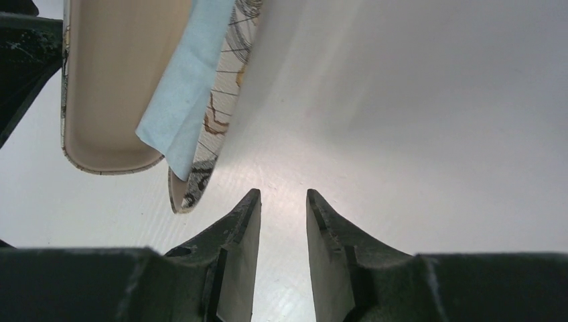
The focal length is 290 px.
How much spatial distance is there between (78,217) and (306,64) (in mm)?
234

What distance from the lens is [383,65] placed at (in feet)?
0.512

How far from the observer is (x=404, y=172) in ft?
0.570

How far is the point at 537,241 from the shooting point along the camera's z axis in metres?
0.171

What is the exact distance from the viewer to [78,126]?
0.475ft

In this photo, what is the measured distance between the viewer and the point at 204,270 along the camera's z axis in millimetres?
46

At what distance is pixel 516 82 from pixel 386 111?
6.4 centimetres

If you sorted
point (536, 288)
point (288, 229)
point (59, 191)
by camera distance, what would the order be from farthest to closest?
point (59, 191), point (288, 229), point (536, 288)

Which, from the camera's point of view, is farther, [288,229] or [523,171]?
[288,229]

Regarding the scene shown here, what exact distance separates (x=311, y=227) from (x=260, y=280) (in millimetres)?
136

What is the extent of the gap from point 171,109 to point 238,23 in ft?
0.201

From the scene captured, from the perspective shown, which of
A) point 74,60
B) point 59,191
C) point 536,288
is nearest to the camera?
point 536,288

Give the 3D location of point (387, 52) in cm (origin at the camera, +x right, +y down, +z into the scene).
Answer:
(5.4, -5.8, 15.4)

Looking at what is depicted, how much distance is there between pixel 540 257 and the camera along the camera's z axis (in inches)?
1.32

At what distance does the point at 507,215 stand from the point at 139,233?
0.265 m

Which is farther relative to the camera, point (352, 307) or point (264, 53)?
point (264, 53)

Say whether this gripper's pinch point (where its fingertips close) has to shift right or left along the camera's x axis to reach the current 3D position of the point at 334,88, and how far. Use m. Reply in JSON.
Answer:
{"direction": "right", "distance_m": 0.029}

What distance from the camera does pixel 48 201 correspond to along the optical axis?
0.248 meters

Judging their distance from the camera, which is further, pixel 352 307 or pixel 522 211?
pixel 522 211

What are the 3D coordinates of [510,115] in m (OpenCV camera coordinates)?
(0.119, -0.024, 0.151)

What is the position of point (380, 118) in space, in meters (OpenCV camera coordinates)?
(0.054, -0.025, 0.166)

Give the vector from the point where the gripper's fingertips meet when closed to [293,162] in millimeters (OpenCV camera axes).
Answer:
(6, -16, 38)

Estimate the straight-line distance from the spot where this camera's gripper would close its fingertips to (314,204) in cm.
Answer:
3.6

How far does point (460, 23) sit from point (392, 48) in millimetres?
33

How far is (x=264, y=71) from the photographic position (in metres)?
0.171

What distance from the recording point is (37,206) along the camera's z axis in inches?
9.97

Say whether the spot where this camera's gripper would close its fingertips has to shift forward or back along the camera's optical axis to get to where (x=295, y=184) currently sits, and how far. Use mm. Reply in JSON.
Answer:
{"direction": "forward", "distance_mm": 43}
